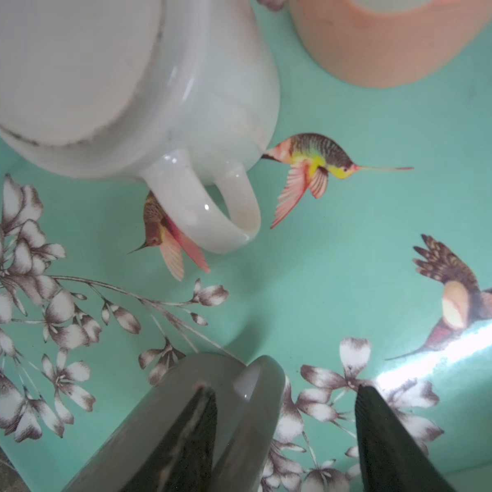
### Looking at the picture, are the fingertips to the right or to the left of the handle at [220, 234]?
right

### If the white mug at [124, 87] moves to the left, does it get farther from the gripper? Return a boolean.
true

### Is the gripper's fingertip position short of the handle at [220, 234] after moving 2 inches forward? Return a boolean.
false

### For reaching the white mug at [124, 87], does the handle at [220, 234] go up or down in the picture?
up

